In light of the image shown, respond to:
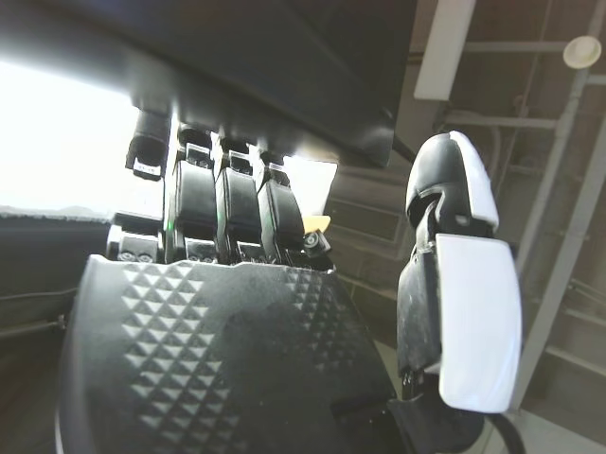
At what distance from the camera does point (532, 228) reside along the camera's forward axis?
1.959 m

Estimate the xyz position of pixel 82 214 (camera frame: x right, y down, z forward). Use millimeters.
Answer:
(-287, -44, 387)

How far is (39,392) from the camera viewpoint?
0.436 m

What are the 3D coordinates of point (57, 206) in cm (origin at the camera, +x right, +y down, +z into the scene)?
(-30.1, -5.1, 36.3)

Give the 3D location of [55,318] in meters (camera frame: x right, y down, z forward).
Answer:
(-0.425, 0.114, 0.508)

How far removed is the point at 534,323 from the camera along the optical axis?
221.5cm

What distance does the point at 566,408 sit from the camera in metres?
2.333

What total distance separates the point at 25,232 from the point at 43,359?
230 mm

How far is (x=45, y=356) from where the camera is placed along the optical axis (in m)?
0.473

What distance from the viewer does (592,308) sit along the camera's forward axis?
2132mm

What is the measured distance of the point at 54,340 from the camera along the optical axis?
495 millimetres

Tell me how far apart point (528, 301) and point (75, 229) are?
267.0cm

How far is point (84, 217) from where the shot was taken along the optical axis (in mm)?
392

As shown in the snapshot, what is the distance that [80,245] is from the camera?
0.411 metres
